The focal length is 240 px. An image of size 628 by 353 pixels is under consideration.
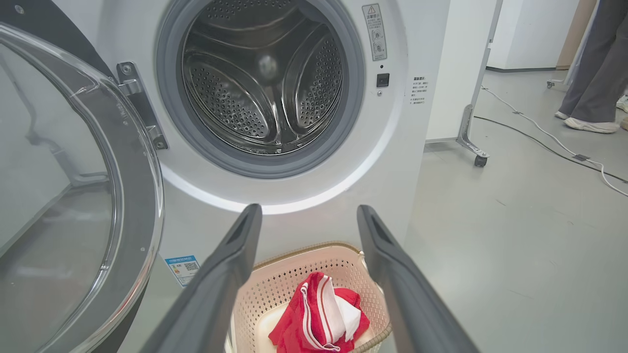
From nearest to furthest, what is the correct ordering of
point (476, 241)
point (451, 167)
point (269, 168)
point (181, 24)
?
point (181, 24) < point (269, 168) < point (476, 241) < point (451, 167)

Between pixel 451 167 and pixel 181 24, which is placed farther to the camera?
pixel 451 167

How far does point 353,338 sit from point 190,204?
376 millimetres

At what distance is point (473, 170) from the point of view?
99.6 cm

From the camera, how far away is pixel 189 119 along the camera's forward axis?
389 millimetres

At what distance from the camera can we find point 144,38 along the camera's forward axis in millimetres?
321

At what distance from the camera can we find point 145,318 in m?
0.533

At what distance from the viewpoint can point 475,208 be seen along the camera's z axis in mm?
798

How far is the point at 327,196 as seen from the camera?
489 mm

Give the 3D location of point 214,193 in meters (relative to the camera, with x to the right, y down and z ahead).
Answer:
(-0.192, 0.042, 0.465)

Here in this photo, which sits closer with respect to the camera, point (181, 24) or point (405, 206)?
point (181, 24)

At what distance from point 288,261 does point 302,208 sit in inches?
4.49

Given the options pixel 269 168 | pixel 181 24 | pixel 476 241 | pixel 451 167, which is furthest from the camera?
pixel 451 167

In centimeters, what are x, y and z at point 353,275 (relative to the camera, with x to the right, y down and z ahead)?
(8.2, 21.7, 50.6)

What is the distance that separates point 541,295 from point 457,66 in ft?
2.664

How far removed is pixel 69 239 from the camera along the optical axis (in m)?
0.228

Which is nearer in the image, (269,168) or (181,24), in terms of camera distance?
(181,24)

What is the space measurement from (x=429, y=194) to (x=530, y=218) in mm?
300

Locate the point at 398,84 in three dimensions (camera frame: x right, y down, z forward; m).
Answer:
(0.140, -0.148, 0.401)

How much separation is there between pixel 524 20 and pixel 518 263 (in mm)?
3034

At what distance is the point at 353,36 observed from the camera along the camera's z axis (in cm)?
35.6

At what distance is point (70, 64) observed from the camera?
0.192 metres

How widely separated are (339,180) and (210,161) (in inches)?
9.61
